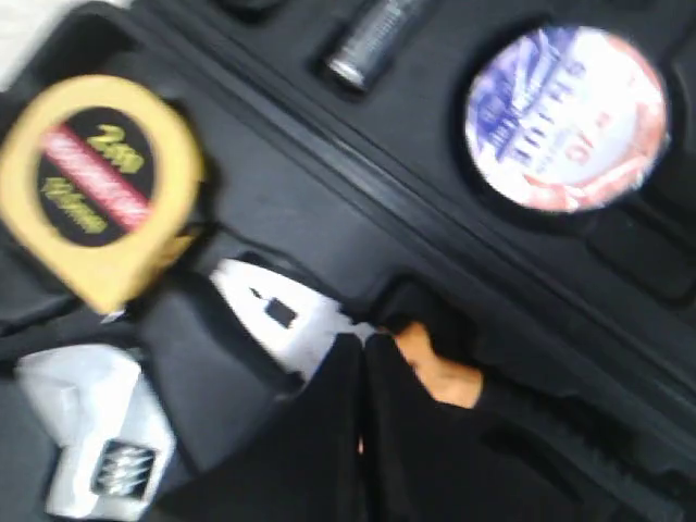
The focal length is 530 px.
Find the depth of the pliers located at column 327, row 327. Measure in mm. 159 mm
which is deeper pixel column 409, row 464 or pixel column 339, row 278 Pixel column 339, row 278
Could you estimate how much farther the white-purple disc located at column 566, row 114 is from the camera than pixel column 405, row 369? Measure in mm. 48 mm
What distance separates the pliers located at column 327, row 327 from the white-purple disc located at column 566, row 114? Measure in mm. 89 mm
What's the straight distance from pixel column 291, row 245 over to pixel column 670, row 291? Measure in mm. 110 mm
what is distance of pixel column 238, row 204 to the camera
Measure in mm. 154 mm
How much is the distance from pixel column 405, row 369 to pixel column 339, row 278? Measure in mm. 56 mm
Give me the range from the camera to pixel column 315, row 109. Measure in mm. 156 mm
